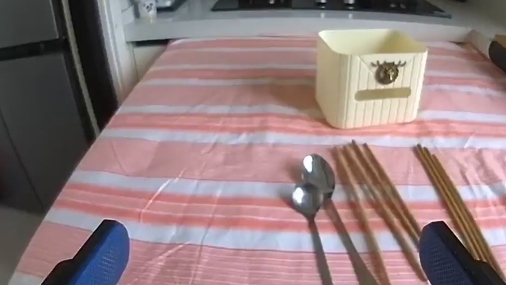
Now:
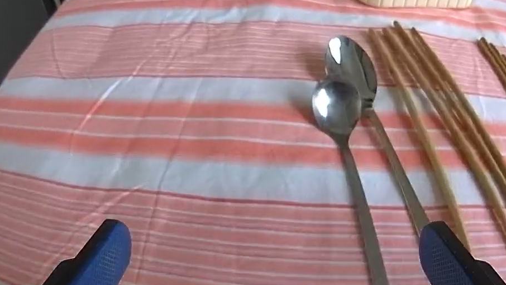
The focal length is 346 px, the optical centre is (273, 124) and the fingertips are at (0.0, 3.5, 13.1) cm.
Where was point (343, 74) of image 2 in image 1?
[312, 178]
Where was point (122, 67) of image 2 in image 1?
[169, 171]
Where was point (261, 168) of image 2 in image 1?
[262, 233]
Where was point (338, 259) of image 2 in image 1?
[306, 279]
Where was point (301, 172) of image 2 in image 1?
[285, 234]
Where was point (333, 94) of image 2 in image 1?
[305, 191]
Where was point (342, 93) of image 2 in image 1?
[311, 190]
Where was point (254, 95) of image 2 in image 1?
[258, 192]
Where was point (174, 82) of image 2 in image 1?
[206, 183]
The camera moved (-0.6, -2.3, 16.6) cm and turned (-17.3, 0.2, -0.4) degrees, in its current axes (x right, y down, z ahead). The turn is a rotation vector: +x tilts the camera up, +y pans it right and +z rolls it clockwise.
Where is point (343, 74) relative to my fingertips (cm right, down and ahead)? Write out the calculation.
Same point in image 1: (312, 178)
Lens distortion: small
With the camera's turn undone = (312, 178) rotated by (17.3, -0.2, 0.4) degrees = (311, 73)
Parallax in x = 311 − 343 = -32 px
Pixels from centre = 311 − 273 = 38 px
Depth = (focal length × move right − pixels from centre × move ahead) / parallax = (346 × (-0.6) − 38 × 16.6) / (-32) = (-207.6 − 630.8) / (-32) = -838.4 / (-32) = 26.2 cm
Right of the camera ≈ 5.4 cm
Down from the camera ≈ -3.9 cm
Offset = (right, down, depth) − fingertips = (5.4, -3.9, 26.2) − (0.0, 3.5, 13.1) = (5.4, -7.4, 13.1) cm
Between the fingers? no
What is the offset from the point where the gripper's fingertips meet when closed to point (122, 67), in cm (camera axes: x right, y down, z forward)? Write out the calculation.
Same point in image 1: (169, 171)
Lens distortion: too large to triangulate
Depth ≈ 29.0 cm
Right of the camera ≈ -13.7 cm
Down from the camera ≈ -5.2 cm
Offset = (right, down, depth) − fingertips = (-13.7, -5.2, 29.0) − (0.0, 3.5, 13.1) = (-13.7, -8.7, 15.9) cm
Between the fingers? no
